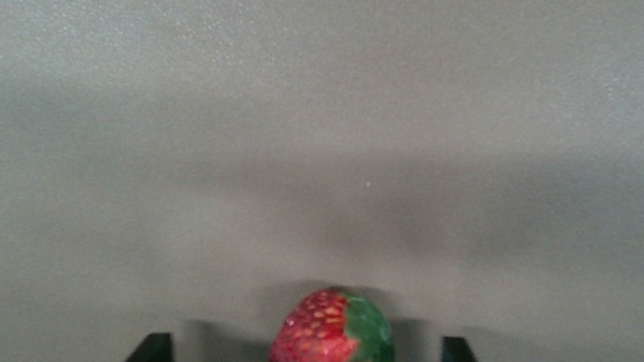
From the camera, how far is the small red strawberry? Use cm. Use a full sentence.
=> Relative to the camera, the small red strawberry sits at a depth of 13.6 cm.
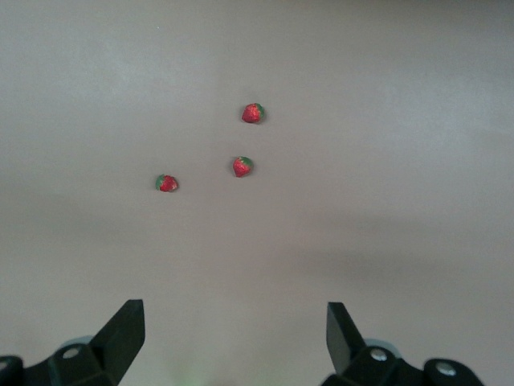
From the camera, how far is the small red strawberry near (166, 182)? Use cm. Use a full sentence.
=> Relative to the camera, the small red strawberry near (166, 182) sits at a depth of 55.4 cm.
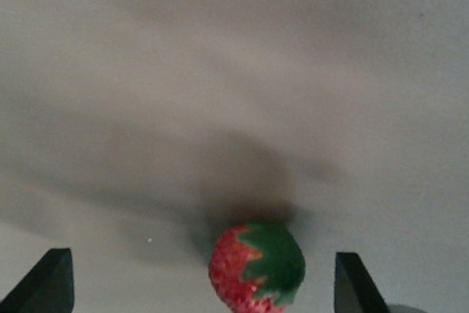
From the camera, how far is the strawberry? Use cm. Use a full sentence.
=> Relative to the camera, the strawberry sits at a depth of 14.3 cm.
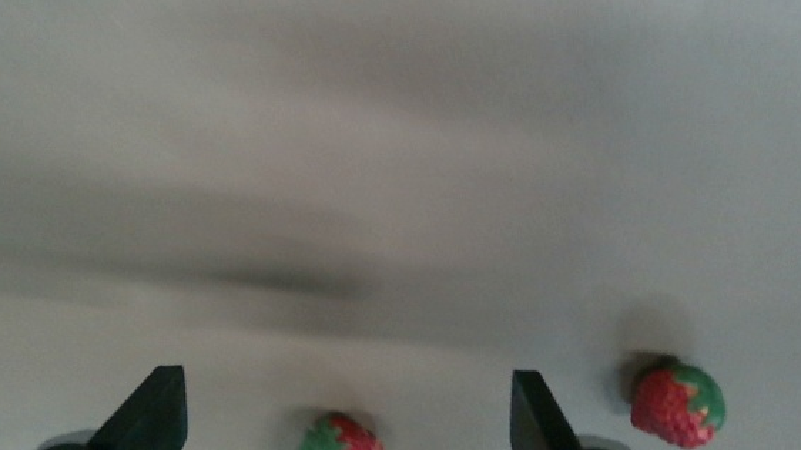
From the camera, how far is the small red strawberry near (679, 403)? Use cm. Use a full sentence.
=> Relative to the camera, the small red strawberry near (679, 403) sits at a depth of 21.8 cm.
